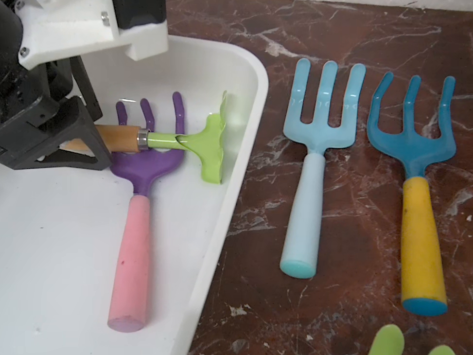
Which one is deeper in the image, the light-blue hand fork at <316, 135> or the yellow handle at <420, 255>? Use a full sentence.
Seen from the camera, of the yellow handle at <420, 255> and the light-blue hand fork at <316, 135> the further one is the light-blue hand fork.

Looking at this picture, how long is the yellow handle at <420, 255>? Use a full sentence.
In real life, the yellow handle at <420, 255> is about 101 mm long.

